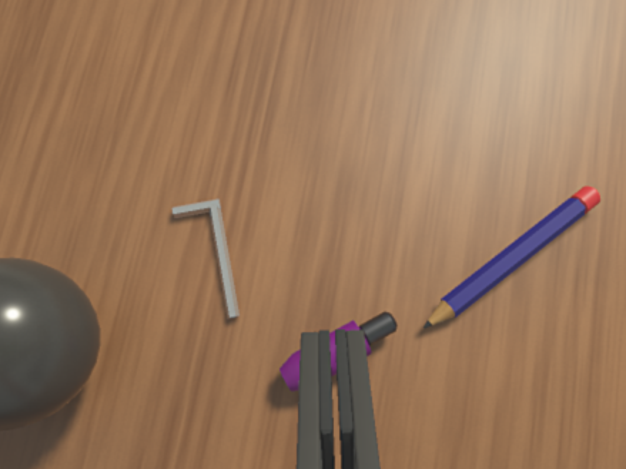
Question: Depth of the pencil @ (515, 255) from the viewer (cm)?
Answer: 20.3

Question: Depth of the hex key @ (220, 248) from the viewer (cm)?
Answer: 20.7

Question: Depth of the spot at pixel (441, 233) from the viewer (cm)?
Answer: 21.4

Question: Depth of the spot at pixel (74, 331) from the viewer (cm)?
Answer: 16.4

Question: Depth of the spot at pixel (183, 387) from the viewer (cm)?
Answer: 19.7

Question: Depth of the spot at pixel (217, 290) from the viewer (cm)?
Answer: 20.7

